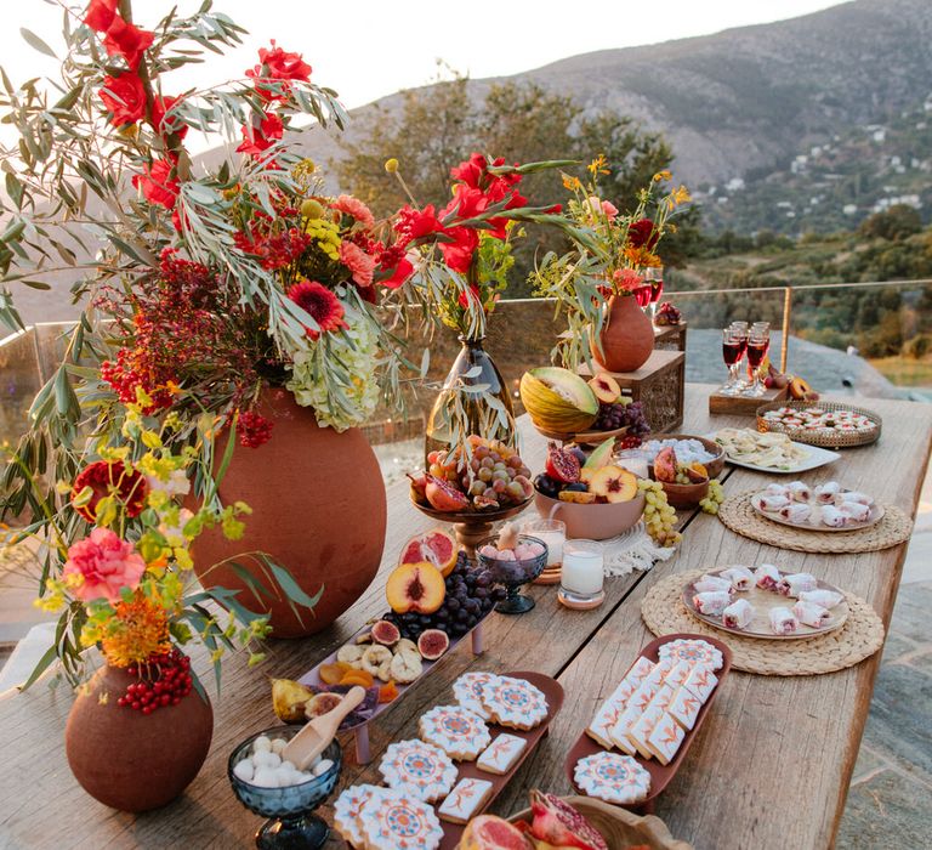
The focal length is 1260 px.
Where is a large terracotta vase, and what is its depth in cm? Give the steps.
Pixel: (299, 517)
Opposite edges: (289, 636), (308, 408)
Apparent size = √((308 − 289)² + (636 − 408)²) = 229 px
Real size ≈ 30.0 cm
Depth = focal length × real size ÷ apparent size = 1260 × 30.0 ÷ 229 = 165.1 cm
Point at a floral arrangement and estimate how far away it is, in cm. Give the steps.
Pixel: (138, 570)
Opposite edges: (129, 404), (158, 706)
Apparent size = √((158 − 129)² + (706 − 404)²) = 303 px
Real size ≈ 32.2 cm
Depth = focal length × real size ÷ apparent size = 1260 × 32.2 ÷ 303 = 133.9 cm
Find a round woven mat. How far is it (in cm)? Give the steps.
Pixel: (762, 650)
Opposite edges: (641, 611), (874, 652)
Apparent size = √((874 − 641)² + (652 − 611)²) = 237 px
Real size ≈ 32.4 cm
Depth = focal length × real size ÷ apparent size = 1260 × 32.4 ÷ 237 = 172.3 cm
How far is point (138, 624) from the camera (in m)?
1.36
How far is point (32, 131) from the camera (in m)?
1.48
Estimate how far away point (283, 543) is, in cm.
163.6
